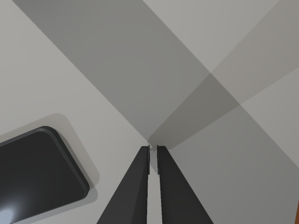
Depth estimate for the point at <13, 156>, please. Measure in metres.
0.140 m from the camera.
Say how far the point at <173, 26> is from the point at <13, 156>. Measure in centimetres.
Close to 15.7 cm.
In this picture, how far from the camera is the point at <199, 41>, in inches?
Roughly 4.8 in from the viewpoint.
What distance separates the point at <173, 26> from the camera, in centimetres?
Estimated at 12.0 cm.
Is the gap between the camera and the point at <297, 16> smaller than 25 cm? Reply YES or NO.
YES
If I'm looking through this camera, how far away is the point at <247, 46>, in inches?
The depth is 4.9 in.
